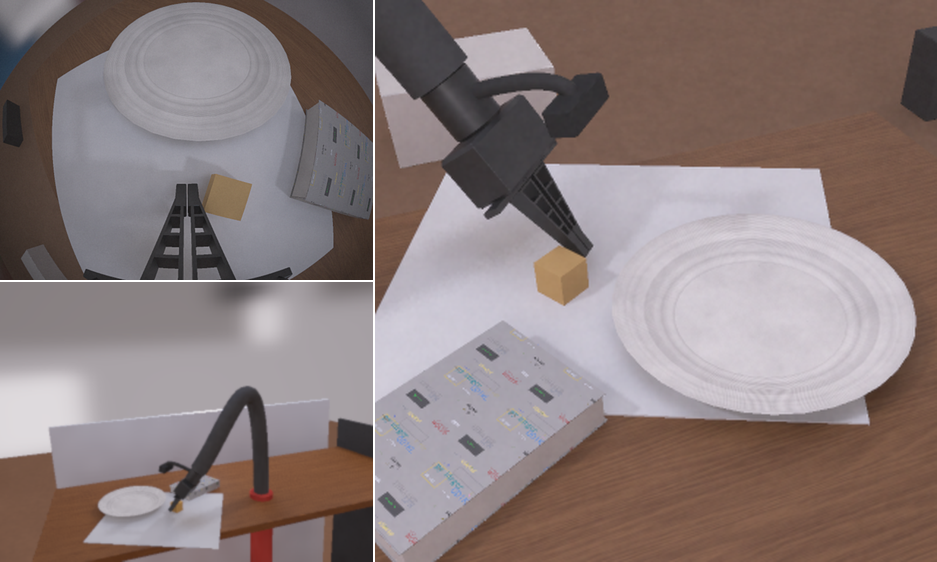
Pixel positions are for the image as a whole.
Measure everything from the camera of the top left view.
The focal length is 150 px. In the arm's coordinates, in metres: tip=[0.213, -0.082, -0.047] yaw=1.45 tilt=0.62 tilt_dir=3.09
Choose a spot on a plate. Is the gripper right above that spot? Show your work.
Plate: pixel (197, 72)
Going straight down, the gripper lands at: (187, 187)
Gap right in the image: about 0.014 m
Gap up in the image: about 0.138 m
Image right, in the arm's axes = (cos(yaw), sin(yaw)) = (cos(1.45), sin(1.45)) = (0.121, 0.993)
Image up, in the arm's axes = (-sin(yaw), cos(yaw)) = (-0.993, 0.121)
Move = gap right * image right + gap up * image up = 0.014 * (0.121, 0.993) + 0.138 * (-0.993, 0.121) = (-0.135, 0.031) m
Goal = tip + move = (0.213, -0.082) + (-0.135, 0.031) = (0.078, -0.051) m
Length of the move = sqrt((-0.135)^2 + 0.031^2) = 0.139 m
Lined up (within 0.02 m)? 0.139 >= 0.02, so no
